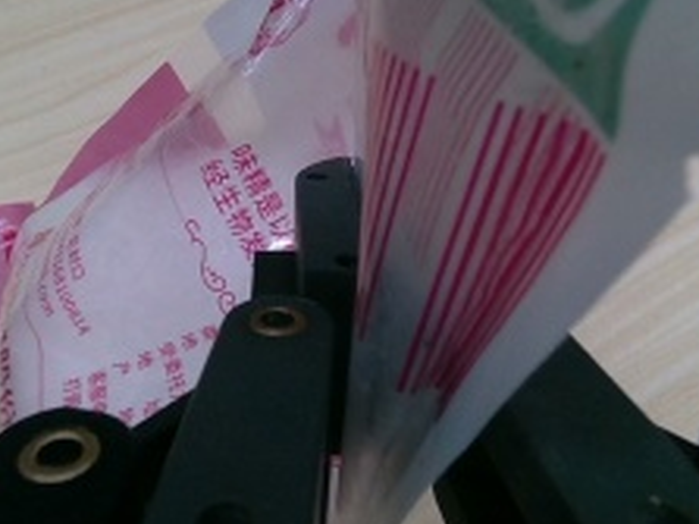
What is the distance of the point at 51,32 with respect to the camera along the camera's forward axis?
0.258m

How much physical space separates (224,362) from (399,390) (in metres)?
0.020

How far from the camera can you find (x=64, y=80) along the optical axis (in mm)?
246

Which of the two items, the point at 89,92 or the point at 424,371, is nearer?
the point at 424,371

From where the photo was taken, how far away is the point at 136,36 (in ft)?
0.843

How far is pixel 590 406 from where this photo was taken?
0.066 meters

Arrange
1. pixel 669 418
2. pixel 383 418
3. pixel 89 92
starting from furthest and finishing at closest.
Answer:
pixel 89 92 > pixel 669 418 > pixel 383 418

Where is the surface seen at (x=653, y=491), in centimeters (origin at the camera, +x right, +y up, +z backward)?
(2.4, -1.8, -5.6)

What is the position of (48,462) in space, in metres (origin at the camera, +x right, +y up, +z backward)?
(-0.027, -0.018, -0.061)

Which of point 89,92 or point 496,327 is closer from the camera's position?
point 496,327

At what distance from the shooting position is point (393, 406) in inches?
3.09

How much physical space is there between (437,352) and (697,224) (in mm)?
179

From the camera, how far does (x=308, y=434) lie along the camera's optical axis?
0.061 meters

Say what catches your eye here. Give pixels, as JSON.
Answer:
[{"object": "plastic snack bag", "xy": [496, 136]}]

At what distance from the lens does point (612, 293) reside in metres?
0.208

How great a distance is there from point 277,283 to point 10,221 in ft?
0.511

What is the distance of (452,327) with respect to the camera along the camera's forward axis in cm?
6.9

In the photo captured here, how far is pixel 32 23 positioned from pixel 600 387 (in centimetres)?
26.8
